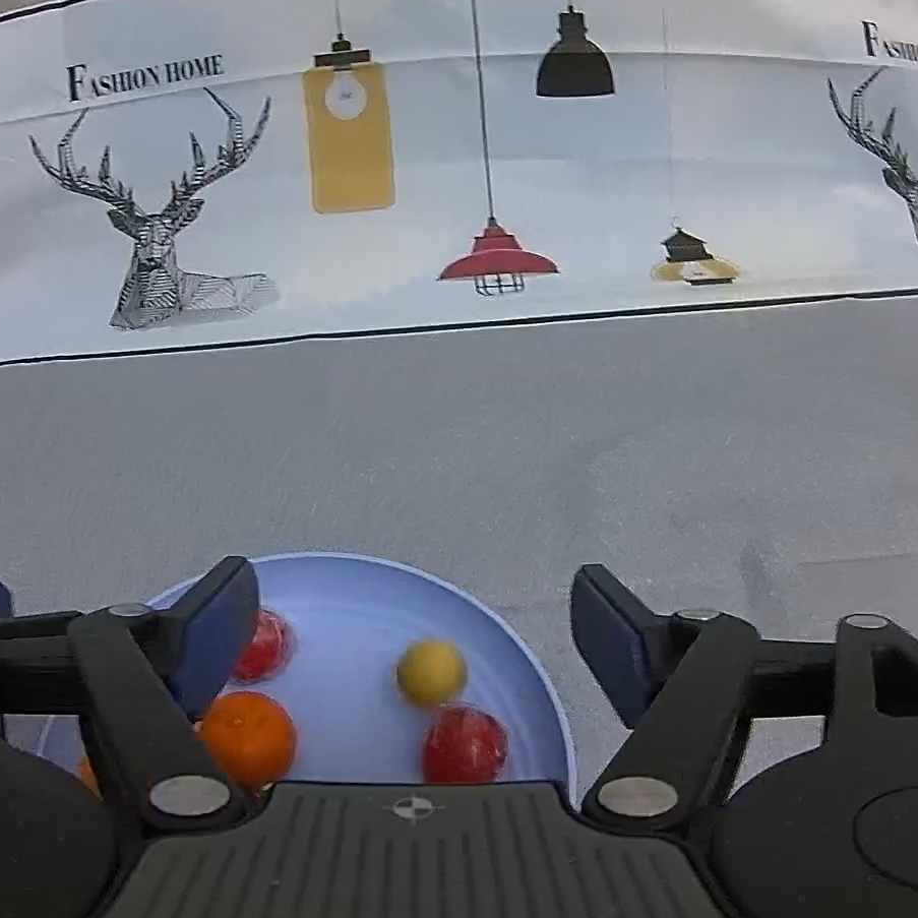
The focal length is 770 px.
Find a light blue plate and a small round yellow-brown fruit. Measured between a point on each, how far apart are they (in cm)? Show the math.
Light blue plate: pixel (358, 612), depth ≈ 31.0 cm
Small round yellow-brown fruit: pixel (431, 672), depth ≈ 27.4 cm
Gap in the image plane ≈ 3.2 cm
Depth gap = 31.0 − 27.4 = 3.6 cm
Total distance = √(gap in the image plane² + depth gap²) = √(3.2² + 3.6²) = 4.8 cm
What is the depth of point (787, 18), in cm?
46.9
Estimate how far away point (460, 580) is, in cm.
32.8
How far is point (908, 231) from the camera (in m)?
0.508
